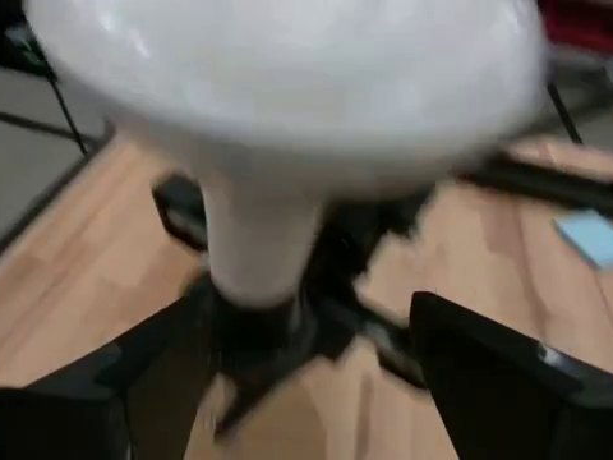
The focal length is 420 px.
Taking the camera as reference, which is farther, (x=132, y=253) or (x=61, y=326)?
(x=132, y=253)

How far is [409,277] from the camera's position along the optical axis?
44.8 cm

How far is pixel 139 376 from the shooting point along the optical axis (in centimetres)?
5.9

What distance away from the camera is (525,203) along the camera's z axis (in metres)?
0.57

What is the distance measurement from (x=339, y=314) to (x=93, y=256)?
295mm

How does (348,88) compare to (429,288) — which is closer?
(348,88)

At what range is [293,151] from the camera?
0.07m

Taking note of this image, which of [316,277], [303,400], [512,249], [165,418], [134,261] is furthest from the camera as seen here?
[512,249]

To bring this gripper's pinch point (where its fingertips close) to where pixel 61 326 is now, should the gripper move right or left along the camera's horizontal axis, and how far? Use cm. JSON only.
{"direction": "left", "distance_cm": 21.6}

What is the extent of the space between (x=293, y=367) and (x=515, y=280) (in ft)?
1.28

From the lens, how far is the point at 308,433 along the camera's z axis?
0.32m

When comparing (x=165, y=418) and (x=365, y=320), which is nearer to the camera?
(x=165, y=418)

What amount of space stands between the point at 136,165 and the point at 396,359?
0.41 m

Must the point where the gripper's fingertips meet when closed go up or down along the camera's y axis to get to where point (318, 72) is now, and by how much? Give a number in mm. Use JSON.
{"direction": "up", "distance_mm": 46}

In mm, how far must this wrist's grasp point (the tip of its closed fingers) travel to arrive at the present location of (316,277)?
104

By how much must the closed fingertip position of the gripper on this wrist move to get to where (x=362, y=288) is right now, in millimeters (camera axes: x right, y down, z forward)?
(54, 41, 318)

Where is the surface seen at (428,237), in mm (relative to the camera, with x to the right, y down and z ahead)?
(142, 8, 496)

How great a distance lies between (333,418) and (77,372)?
309 mm

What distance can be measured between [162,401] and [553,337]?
0.46 metres

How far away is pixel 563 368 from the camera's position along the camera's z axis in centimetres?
6.8

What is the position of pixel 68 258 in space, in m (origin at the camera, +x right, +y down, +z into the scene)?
(-0.237, 0.029, 0.390)

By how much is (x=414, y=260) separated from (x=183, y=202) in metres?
0.31

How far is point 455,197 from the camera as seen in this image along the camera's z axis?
55.5 centimetres

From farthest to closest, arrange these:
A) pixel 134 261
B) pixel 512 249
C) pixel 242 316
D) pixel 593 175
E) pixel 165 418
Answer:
pixel 593 175 > pixel 512 249 > pixel 134 261 > pixel 242 316 > pixel 165 418

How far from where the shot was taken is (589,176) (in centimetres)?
60.9

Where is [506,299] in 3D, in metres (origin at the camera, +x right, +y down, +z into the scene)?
(0.210, 0.074, 0.450)

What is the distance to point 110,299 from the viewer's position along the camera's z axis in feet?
1.21
